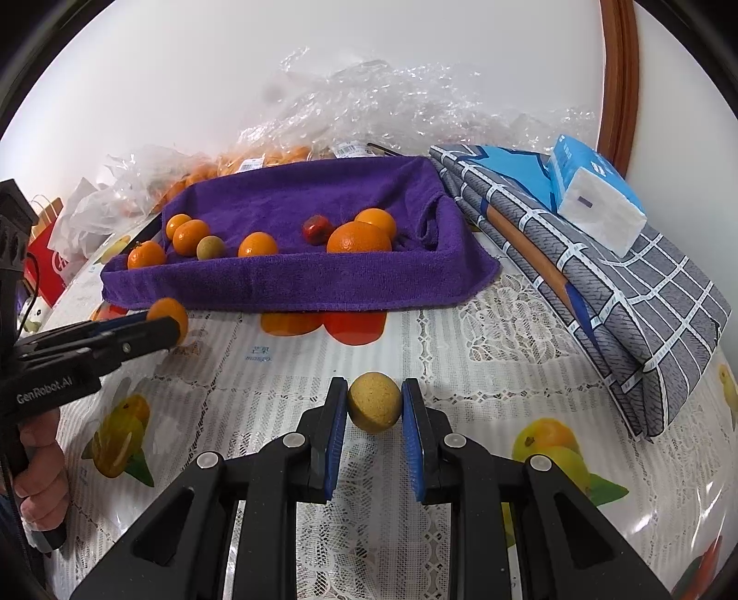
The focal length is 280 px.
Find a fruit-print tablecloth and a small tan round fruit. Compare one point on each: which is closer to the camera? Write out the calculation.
Fruit-print tablecloth: pixel (484, 369), depth ≈ 14.4 cm
Small tan round fruit: pixel (374, 402), depth ≈ 10.7 cm
Comparison: 10.7 < 14.4
Closer to the camera: small tan round fruit
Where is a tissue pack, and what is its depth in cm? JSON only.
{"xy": [594, 203], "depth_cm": 17.8}
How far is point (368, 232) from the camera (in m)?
0.170
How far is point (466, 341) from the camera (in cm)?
15.7
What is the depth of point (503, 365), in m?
0.144
